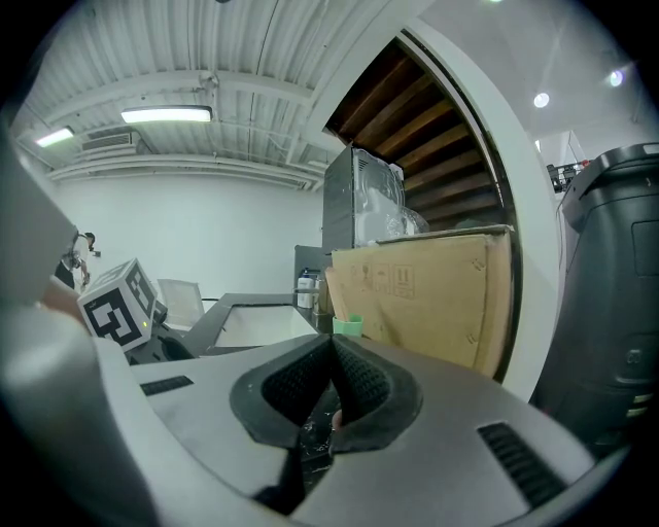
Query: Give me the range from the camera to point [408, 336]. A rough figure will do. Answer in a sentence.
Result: I'd estimate 30 cm.
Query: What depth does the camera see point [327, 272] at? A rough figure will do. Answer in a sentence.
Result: It's 36 cm away.
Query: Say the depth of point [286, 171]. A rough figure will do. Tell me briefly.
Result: About 218 cm from the camera.
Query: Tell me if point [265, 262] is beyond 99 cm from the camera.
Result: yes
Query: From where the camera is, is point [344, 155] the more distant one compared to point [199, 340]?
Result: yes
